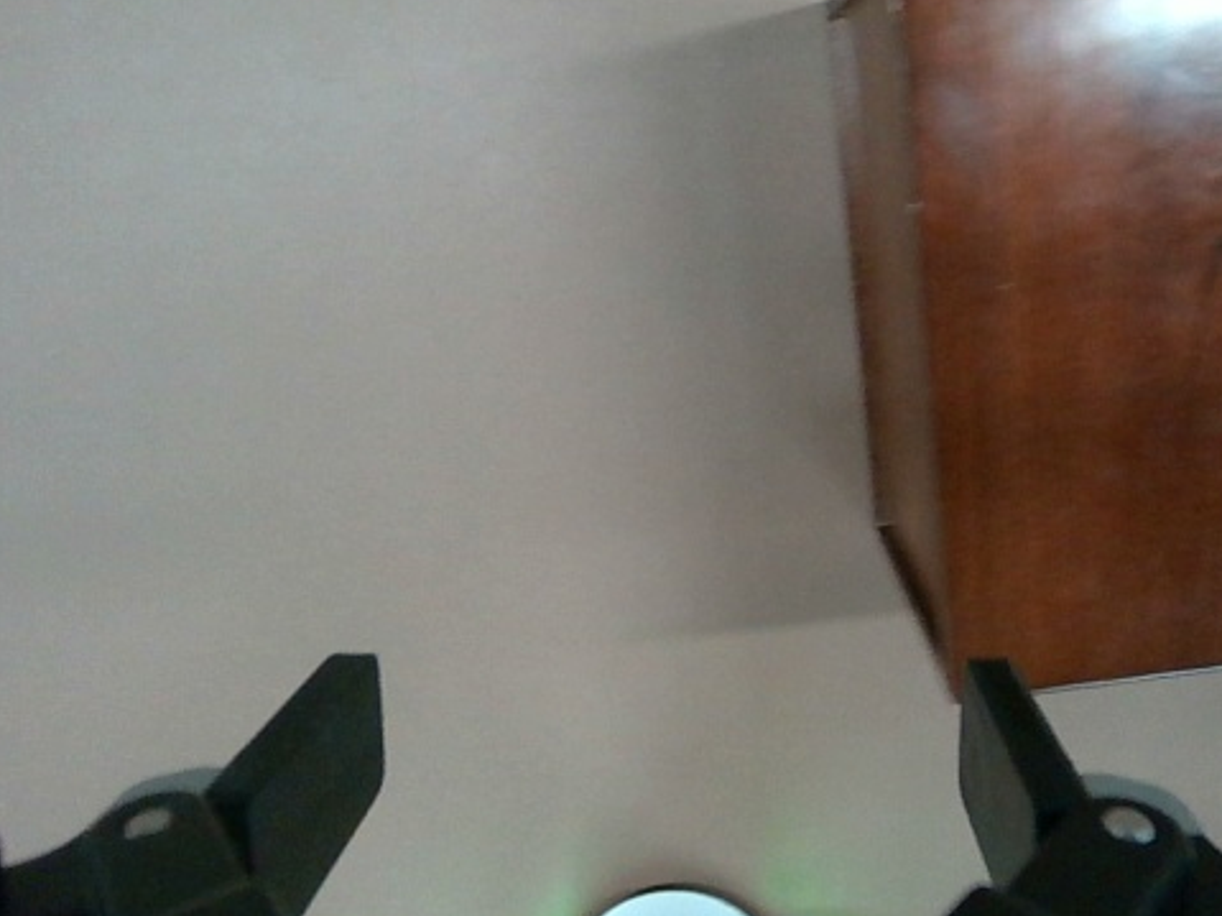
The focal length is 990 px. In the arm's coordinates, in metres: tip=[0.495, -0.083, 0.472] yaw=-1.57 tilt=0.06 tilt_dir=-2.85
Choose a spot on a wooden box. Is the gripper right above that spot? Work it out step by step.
Wooden box: at (1174, 141)
Spot straight below the gripper: (703, 324)
Error right in the picture ≈ 0.202 m
Error up in the picture ≈ 0.103 m
Picture right, in the arm's axes = (cos(yaw), sin(yaw)) = (cos(-1.57), sin(-1.57)) = (0.001, -1.000)
Picture up, in the arm's axes = (-sin(yaw), cos(yaw)) = (1.000, 0.001)
Move = error right × picture right + error up × picture up = 0.202 × (0.001, -1.000) + 0.103 × (1.000, 0.001) = (0.103, -0.202) m
New position = tip + move = (0.495, -0.083) + (0.103, -0.202) = (0.598, -0.285) m
Length of the move = √(0.103² + (-0.202)²) = 0.227 m
Lined up (within 0.02 m)? 0.227 ≥ 0.02, so no
